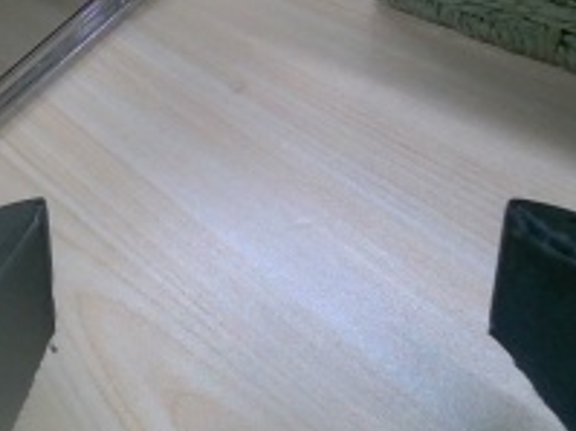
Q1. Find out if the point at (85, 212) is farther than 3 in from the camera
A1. yes

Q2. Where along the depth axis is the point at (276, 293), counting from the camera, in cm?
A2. About 15.7 cm.

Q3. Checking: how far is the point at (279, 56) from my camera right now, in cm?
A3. Somewhere near 20.3 cm.

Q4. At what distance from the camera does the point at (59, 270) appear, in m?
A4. Roughly 0.179 m.

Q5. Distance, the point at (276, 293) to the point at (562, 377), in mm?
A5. Best guess: 81 mm.

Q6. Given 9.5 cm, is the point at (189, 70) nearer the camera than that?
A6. no

